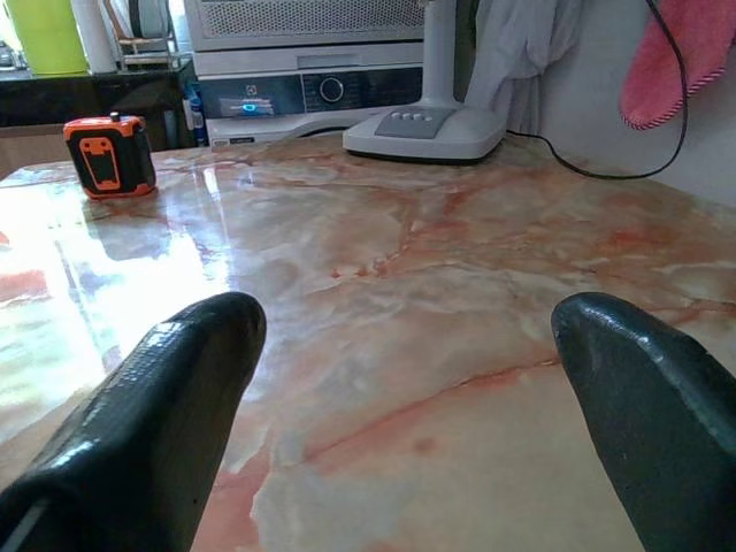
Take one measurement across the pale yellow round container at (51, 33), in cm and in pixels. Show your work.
True size ≈ 11.9 cm
Endpoints: (21, 42), (76, 27)
Apparent size = √((76 - 21)² + (42 - 27)²) = 57 px
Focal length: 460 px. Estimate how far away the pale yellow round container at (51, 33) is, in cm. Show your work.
Distance from the camera = focal length · true size / apparent size = 460 · 11.9 / 57 = 96.0 cm
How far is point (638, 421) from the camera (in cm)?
7.4
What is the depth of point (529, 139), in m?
0.782
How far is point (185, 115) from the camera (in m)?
1.052
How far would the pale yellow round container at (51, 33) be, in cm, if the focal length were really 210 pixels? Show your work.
Distance from the camera = focal length · true size / apparent size = 210 · 11.9 / 57 = 43.8 cm
